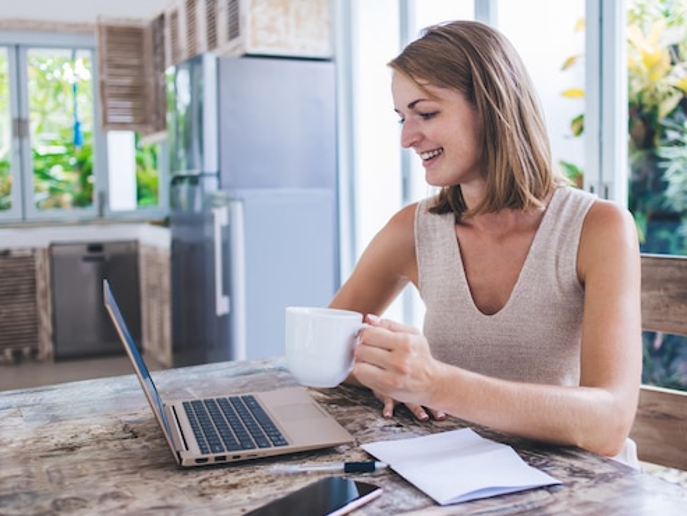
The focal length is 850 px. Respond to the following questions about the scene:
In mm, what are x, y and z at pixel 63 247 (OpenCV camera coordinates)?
(-1796, -67, 5511)

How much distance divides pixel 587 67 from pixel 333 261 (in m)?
1.79

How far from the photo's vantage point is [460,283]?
1.44m

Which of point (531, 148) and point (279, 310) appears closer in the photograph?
point (531, 148)

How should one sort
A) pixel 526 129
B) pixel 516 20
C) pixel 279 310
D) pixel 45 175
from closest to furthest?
pixel 526 129 < pixel 516 20 < pixel 279 310 < pixel 45 175

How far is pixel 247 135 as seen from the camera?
3.89 metres

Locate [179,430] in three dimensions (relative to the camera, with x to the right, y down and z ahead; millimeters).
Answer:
(-209, 219, 1088)

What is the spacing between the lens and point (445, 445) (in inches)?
40.3

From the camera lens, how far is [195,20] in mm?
4696

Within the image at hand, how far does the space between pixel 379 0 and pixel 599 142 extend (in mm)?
1722

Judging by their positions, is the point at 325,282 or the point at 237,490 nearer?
the point at 237,490

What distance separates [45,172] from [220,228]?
267 cm

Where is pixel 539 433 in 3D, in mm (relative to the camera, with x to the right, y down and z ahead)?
(241, 214, 1028)

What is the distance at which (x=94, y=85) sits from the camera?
604 cm

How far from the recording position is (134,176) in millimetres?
6212

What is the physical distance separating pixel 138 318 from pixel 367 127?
250 centimetres

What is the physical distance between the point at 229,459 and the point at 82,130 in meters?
5.43

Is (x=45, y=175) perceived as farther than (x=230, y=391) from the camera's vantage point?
Yes

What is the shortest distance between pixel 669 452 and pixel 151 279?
4434 millimetres

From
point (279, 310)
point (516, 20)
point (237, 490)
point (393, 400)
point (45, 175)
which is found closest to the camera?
point (237, 490)

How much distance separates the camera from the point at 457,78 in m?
1.43

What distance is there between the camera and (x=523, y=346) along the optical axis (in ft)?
4.46

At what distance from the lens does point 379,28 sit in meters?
4.00
